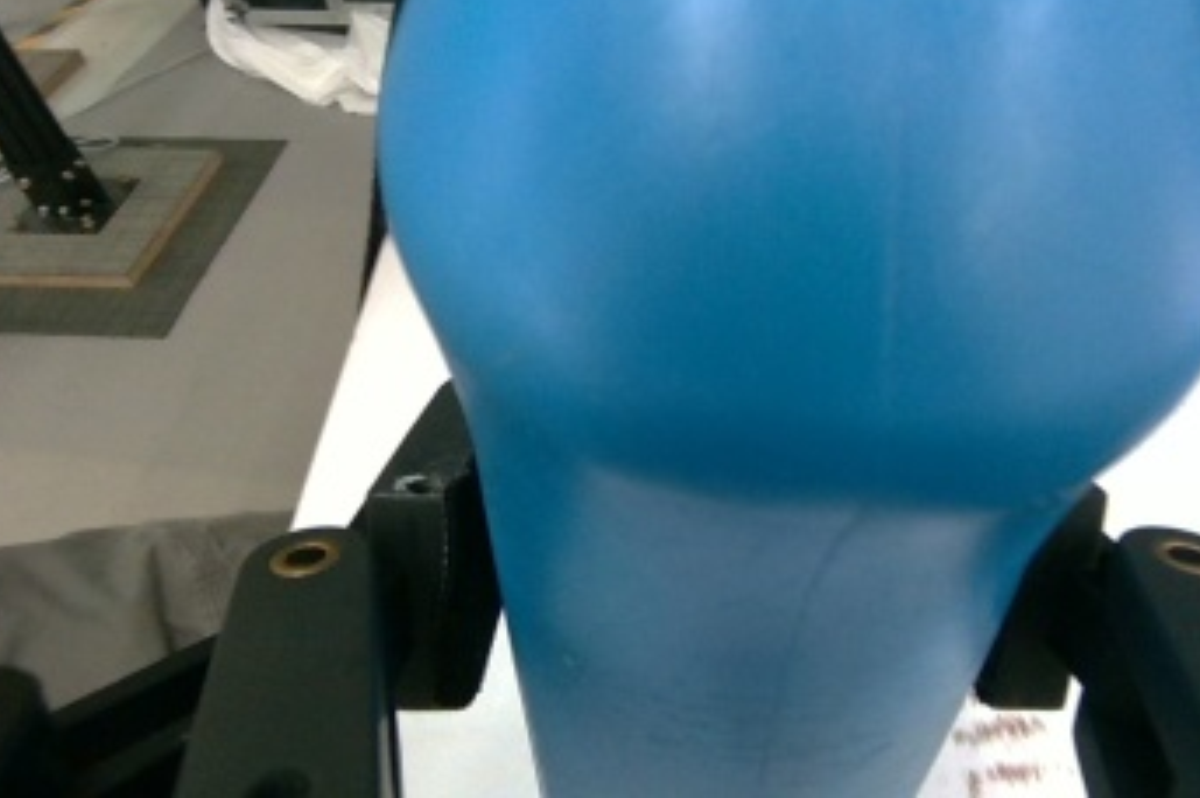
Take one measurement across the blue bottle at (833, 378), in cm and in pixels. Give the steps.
Actual span ≈ 4.6 cm
Edges: (456, 378), (1191, 378)
Apparent span = 1191 - 456 = 735 px
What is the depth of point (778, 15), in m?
0.040
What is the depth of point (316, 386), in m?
1.206
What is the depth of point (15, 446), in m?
1.132
